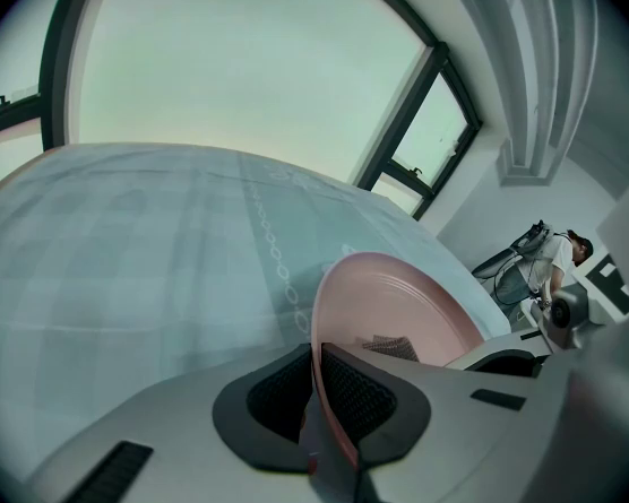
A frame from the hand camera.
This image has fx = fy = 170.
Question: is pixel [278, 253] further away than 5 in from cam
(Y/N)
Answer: Y

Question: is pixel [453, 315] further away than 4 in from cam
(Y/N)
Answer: Y

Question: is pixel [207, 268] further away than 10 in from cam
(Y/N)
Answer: N

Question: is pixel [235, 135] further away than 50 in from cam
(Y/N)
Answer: N

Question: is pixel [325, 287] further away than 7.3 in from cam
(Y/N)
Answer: N

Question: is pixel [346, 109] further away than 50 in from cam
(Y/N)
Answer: N

